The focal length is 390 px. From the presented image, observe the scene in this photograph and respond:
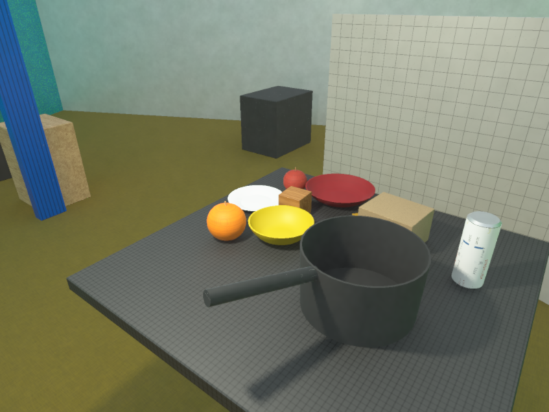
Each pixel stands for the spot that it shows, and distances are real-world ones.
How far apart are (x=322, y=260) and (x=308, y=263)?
152 mm

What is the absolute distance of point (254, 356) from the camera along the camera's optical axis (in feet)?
1.857

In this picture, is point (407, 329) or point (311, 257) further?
point (311, 257)

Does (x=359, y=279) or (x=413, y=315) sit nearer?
(x=413, y=315)

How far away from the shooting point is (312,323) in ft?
2.020

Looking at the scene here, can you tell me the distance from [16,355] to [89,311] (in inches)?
10.54

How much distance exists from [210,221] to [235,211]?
0.184 feet

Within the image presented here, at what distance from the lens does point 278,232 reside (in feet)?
2.825

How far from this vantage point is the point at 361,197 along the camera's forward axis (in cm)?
100.3

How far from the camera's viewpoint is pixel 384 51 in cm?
116.3

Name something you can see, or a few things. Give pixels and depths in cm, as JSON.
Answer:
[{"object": "can", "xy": [475, 249], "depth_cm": 65.7}, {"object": "bowl", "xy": [280, 224], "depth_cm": 88.7}, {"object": "pot", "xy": [355, 262], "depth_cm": 74.1}, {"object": "plate", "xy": [254, 197], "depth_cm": 101.4}]

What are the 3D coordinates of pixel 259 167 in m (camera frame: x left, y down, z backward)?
(0.112, -0.282, -2.839)

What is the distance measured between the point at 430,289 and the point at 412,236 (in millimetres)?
120

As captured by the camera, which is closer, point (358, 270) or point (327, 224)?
point (327, 224)

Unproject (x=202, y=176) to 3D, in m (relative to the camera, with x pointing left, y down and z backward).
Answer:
(0.498, -0.201, -2.686)

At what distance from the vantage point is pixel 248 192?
1028 mm

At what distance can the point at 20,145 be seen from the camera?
6.421 feet

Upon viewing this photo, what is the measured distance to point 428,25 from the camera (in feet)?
3.498
